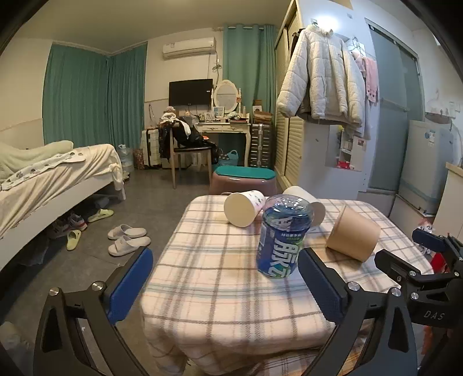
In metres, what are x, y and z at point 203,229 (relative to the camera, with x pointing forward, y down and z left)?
(0.354, 0.063, 0.043)

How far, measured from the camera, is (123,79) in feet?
8.119

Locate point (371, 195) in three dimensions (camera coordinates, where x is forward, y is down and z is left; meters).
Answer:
(1.259, -0.028, -1.387)

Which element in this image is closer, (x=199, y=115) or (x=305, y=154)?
(x=305, y=154)

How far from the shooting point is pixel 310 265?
0.086 metres

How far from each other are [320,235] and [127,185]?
2.228 meters

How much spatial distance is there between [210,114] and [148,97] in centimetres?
126.6

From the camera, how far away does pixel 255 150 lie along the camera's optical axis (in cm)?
233.0

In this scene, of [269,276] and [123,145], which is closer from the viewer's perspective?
[269,276]

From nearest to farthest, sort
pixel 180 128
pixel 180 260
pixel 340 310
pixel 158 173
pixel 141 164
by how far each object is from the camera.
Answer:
pixel 340 310
pixel 180 260
pixel 180 128
pixel 158 173
pixel 141 164

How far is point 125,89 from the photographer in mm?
2563

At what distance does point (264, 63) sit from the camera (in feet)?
6.974

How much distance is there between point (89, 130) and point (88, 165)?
2.144 m

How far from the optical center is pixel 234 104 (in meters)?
2.416

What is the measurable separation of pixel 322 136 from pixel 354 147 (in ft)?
5.191

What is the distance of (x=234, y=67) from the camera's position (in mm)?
2233

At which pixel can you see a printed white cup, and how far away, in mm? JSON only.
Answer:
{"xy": [245, 209], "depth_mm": 348}

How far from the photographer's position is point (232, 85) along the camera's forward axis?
2.286 meters
